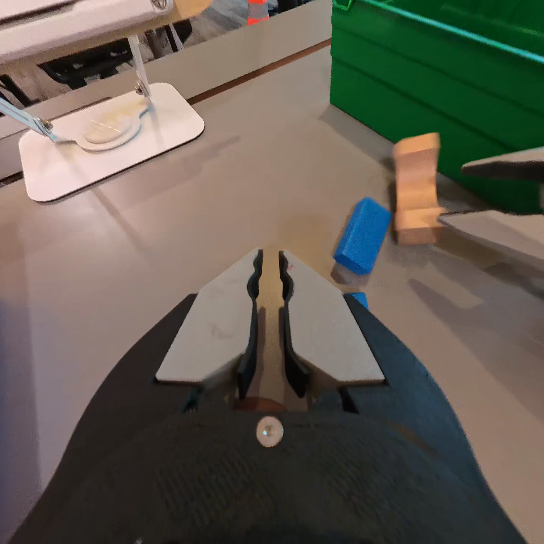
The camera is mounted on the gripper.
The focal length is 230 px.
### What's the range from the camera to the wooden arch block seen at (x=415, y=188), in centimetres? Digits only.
20.4

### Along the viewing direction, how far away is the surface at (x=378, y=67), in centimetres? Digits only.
23.0

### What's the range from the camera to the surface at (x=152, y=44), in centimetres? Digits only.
176.5

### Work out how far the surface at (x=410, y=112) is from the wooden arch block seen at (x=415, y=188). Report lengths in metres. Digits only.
0.091

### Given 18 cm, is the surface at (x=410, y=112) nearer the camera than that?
no

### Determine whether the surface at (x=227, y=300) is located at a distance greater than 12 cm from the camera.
no

